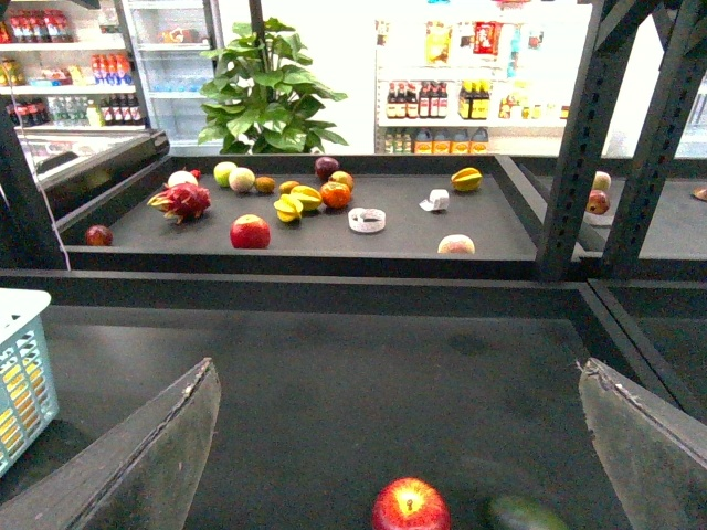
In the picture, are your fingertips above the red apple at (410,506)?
Yes.

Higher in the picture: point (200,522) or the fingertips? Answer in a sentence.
In the picture, the fingertips appear higher than point (200,522).

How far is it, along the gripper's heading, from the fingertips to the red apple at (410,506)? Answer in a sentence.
Depth-wise, along the approach, the red apple at (410,506) lies in front of the fingers by 18.9 centimetres.

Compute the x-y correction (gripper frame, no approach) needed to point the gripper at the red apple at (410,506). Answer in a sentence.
In the gripper's own frame, pointing the fingers straight at the red apple at (410,506) calls for a shift of 4.8 centimetres right and 36.0 centimetres down.

